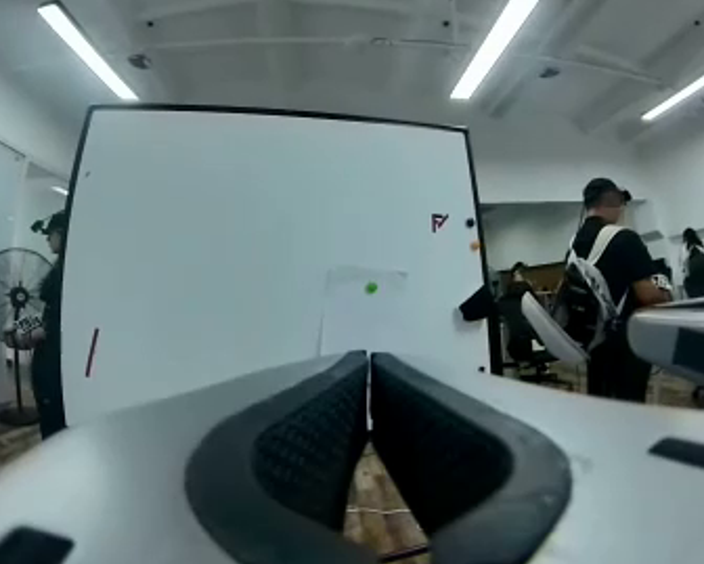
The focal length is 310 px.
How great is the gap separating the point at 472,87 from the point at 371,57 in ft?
4.76

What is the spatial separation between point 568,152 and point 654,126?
6.234 feet

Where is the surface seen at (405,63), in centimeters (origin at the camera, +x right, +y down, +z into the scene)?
(65.6, -266.8, 324.5)

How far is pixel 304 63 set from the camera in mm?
3250

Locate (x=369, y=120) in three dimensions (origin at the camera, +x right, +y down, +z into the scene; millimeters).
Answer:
(53, -504, 901)

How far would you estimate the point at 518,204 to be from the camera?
4.45 meters

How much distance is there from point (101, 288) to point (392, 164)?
0.90 m

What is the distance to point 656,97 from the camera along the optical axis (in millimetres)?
2990

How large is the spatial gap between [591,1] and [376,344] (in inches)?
149.26

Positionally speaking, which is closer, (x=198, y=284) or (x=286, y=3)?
(x=198, y=284)

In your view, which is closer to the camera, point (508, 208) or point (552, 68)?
point (552, 68)

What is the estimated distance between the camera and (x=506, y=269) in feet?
15.46

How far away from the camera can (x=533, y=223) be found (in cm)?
462.6

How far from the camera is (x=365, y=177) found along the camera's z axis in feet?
2.93

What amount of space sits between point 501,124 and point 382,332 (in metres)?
4.82

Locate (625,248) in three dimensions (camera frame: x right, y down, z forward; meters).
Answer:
(1.348, -0.090, 1.267)

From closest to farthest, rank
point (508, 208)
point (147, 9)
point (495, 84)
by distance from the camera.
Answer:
point (147, 9), point (495, 84), point (508, 208)

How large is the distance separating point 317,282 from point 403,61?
3.62 m

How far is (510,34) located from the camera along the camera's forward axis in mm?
1679

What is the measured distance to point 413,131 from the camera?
0.93 metres

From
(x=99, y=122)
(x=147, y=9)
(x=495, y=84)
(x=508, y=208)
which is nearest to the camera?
(x=99, y=122)

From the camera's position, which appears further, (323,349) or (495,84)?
(495,84)

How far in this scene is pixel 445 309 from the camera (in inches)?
36.75
